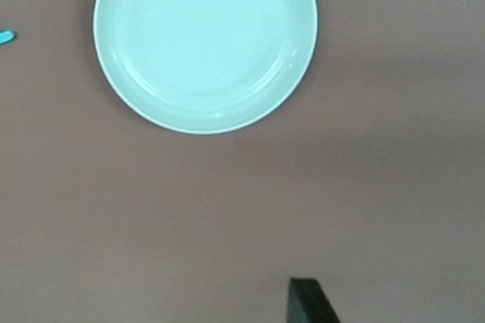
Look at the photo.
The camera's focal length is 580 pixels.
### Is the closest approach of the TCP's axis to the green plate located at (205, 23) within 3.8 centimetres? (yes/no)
No

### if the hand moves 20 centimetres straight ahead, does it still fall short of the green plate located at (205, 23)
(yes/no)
Yes

